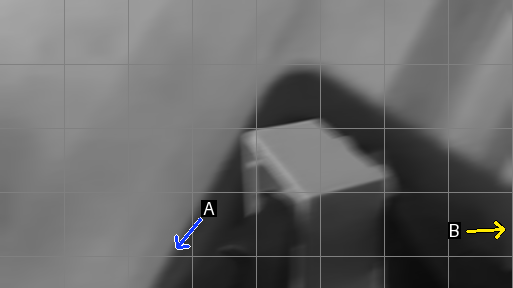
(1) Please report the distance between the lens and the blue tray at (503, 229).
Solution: 25.0cm
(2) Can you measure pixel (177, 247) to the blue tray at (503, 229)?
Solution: 18.3cm
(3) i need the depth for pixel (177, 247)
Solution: 24.9cm
